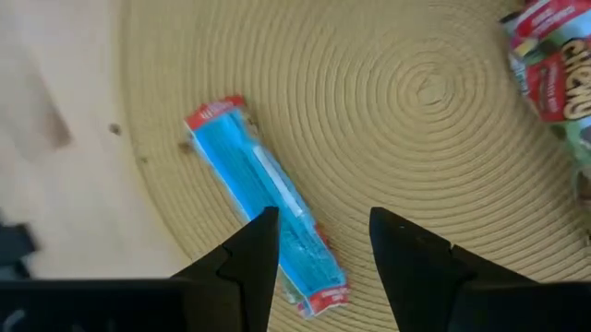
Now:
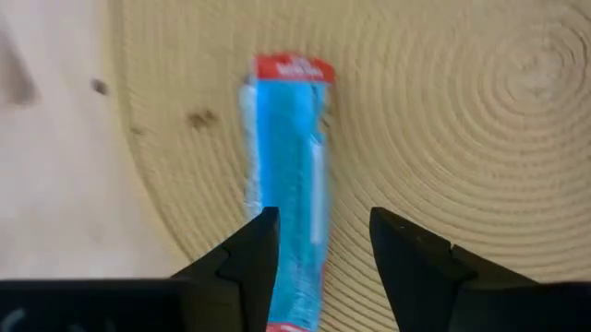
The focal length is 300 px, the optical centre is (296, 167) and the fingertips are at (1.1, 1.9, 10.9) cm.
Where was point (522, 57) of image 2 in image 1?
[416, 80]
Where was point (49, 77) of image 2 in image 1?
[80, 125]
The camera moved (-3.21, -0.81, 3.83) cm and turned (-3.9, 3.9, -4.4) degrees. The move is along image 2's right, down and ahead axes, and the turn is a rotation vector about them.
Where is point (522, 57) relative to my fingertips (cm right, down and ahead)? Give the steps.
Same point in image 1: (416, 80)
Lens distortion: small
With the camera's turn undone = (416, 80) rotated by (3.9, -3.9, 4.4) degrees = (402, 69)
Shift in x = 402 − 522 = -120 px
Pixels from centre = 402 − 296 = 106 px
Depth = (focal length × move right − pixels from centre × move ahead) ÷ shift = (300 × (-3.21) − 106 × 3.83) ÷ (-120) = (-963 − 405.98) ÷ (-120) = -1368.98 ÷ (-120) = 11.4 cm
Right of the camera = (x − centre x) × depth ÷ focal length = (522 − 296) × 11.4 ÷ 300 = 8.6 cm
Down from the camera = (y − centre y) × depth ÷ focal length = (57 − 167) × 11.4 ÷ 300 = -4.2 cm
Offset = (right, down, depth) − fingertips = (8.6, -4.2, 11.4) − (1.1, 1.9, 10.9) = (7.5, -6.1, 0.5) cm
Between the fingers? no
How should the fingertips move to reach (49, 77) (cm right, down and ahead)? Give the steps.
Same point in image 1: (80, 125)
Lens distortion: small
With the camera's turn undone = (80, 125) rotated by (3.9, -3.9, 4.4) degrees = (49, 83)
Shift in y = 83 − 77 = 6 px, too small to triangulate
Depth ≈ 14.2 cm
Right of the camera ≈ -11.9 cm
Down from the camera ≈ -4.3 cm
Offset = (right, down, depth) − fingertips = (-11.9, -4.3, 14.2) − (1.1, 1.9, 10.9) = (-13.0, -6.2, 3.3) cm
Between the fingers? no
